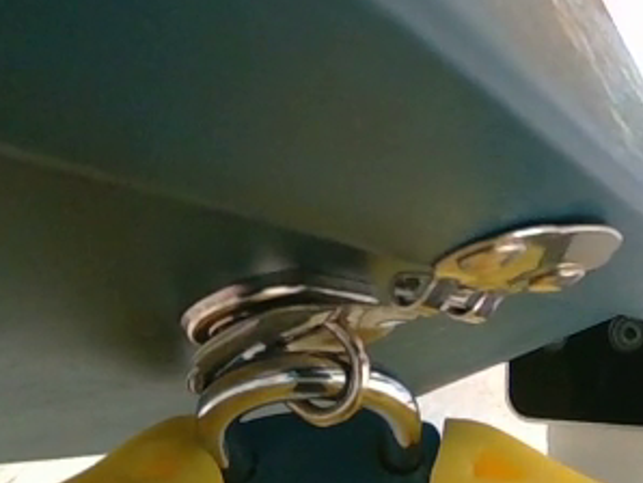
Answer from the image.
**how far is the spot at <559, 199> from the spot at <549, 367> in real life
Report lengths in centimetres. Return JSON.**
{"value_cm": 14.1}

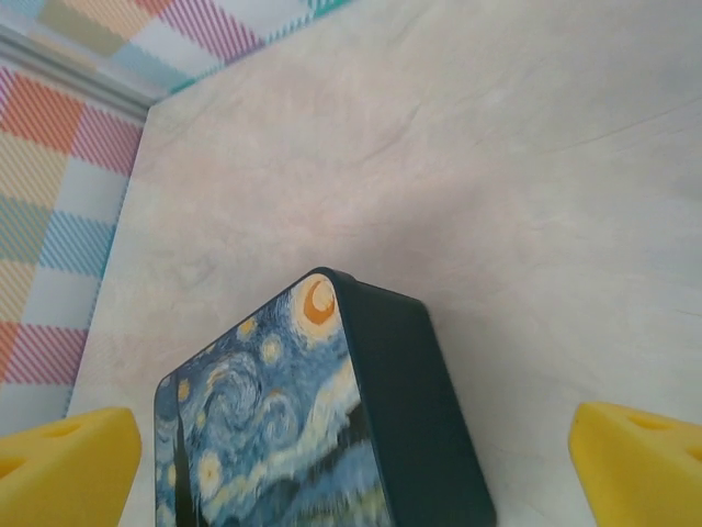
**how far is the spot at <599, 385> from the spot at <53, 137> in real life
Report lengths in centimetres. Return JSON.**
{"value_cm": 76.1}

